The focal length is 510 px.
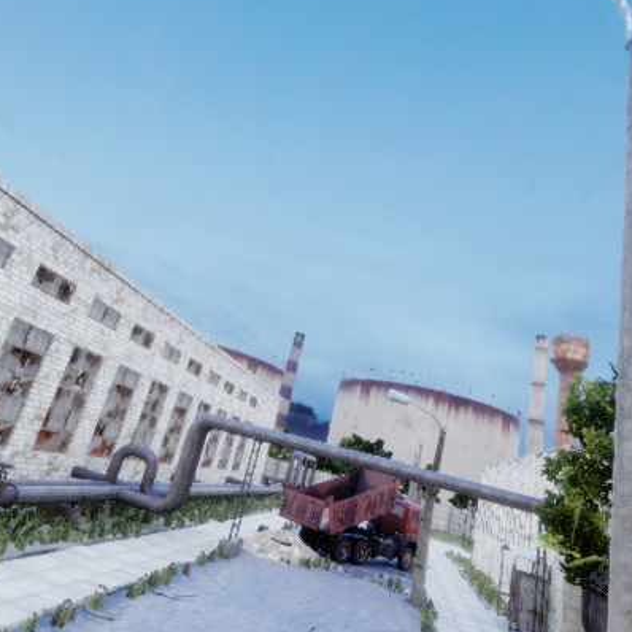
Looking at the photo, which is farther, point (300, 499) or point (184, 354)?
point (184, 354)

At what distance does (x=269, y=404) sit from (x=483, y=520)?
1058 inches

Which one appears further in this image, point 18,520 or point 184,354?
point 184,354

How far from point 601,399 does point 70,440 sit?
80.0ft

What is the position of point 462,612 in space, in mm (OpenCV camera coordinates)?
(6612, 13317, 25544)

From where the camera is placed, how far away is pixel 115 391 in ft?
202

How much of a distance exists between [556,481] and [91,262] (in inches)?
875

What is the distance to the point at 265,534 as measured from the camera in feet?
87.7

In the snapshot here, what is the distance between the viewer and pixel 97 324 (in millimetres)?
26695

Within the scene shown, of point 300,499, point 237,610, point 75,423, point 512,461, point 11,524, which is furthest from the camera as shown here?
point 512,461

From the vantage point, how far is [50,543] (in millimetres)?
17042

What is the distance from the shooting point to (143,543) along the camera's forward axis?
20.9 metres

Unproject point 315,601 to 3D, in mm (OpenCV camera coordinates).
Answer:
(-121, 10097, 19799)

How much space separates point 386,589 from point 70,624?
683 inches

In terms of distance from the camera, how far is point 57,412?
2062 inches

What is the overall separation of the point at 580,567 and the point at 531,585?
336 inches

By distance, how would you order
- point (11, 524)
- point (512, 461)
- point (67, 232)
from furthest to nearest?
point (512, 461)
point (67, 232)
point (11, 524)

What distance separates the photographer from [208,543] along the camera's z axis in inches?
959

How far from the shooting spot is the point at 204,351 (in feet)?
135

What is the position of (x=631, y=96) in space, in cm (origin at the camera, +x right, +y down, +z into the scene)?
(269, -191, 428)

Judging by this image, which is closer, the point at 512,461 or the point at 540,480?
the point at 540,480

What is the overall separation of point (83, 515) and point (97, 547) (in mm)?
4659

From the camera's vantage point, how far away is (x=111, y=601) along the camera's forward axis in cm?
1384
